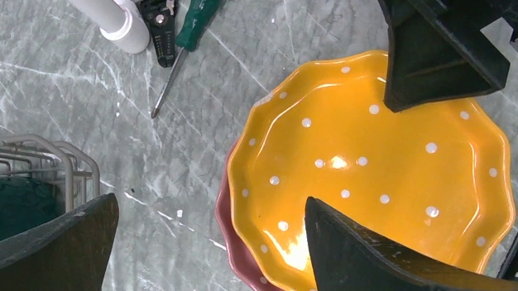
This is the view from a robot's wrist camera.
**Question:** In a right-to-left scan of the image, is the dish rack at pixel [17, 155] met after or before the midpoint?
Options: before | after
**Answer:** after

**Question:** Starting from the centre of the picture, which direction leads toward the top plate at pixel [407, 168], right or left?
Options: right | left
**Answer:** right

